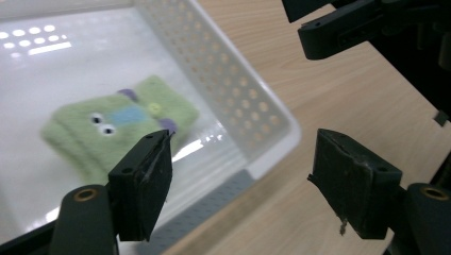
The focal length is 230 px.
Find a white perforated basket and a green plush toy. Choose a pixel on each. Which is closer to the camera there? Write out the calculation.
White perforated basket: at (83, 47), depth ≈ 25.5 cm
Green plush toy: at (95, 129), depth ≈ 16.5 cm
Depths: 16.5 < 25.5
Answer: green plush toy
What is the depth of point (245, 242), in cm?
21.1
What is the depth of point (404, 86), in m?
0.442
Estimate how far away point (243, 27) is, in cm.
36.7
